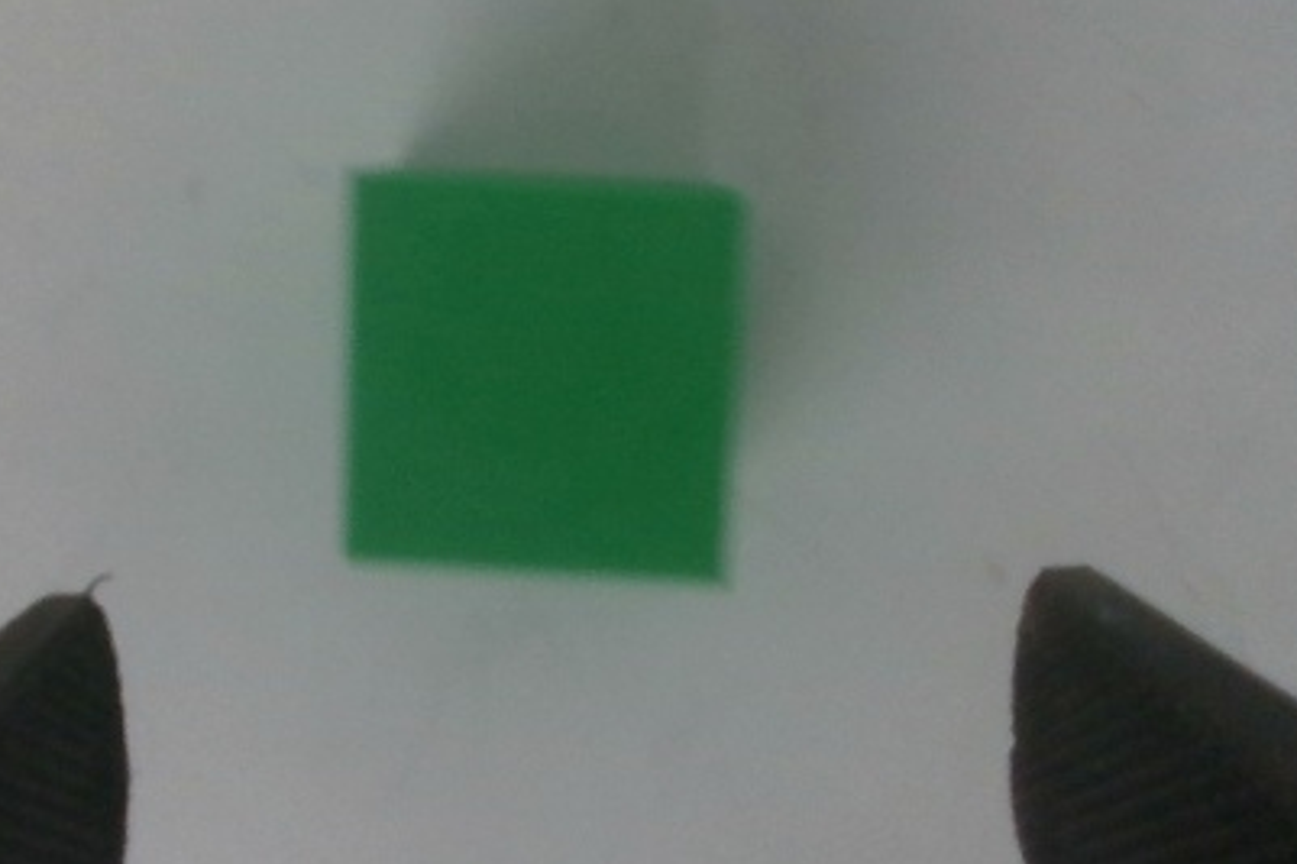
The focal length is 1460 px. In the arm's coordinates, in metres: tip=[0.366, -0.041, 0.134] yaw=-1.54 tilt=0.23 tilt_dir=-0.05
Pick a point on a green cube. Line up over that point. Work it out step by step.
Green cube: at (541, 286)
Going straight down, the gripper lands at: (540, 492)
Gap right in the picture ≈ 0.001 m
Gap up in the picture ≈ 0.026 m
Picture right, in the arm's axes = (cos(yaw), sin(yaw)) = (cos(-1.54), sin(-1.54)) = (0.031, -1.000)
Picture up, in the arm's axes = (-sin(yaw), cos(yaw)) = (1.000, 0.031)
Move = gap right × picture right + gap up × picture up = 0.001 × (0.031, -1.000) + 0.026 × (1.000, 0.031) = (0.026, 0.000) m
New position = tip + move = (0.366, -0.041) + (0.026, 0.000) = (0.392, -0.041) m
Distance to move = √(0.026² + 0.000²) = 0.026 m
Lined up before the move (within 0.02 m)? 0.026 ≥ 0.02, so no
